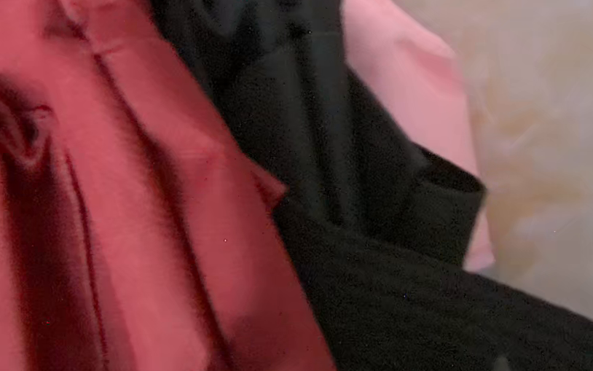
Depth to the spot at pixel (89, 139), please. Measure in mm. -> 106
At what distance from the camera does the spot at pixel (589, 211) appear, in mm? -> 132
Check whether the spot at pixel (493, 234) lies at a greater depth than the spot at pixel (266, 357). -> yes
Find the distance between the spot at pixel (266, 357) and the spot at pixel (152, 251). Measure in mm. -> 29
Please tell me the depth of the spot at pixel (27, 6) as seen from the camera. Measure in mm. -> 109
